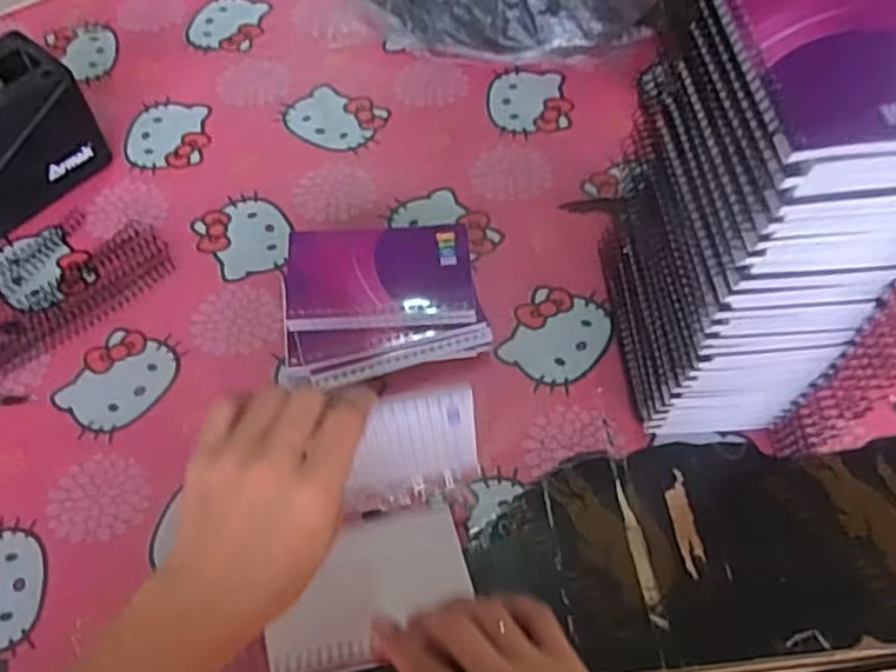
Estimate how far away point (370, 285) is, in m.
0.504
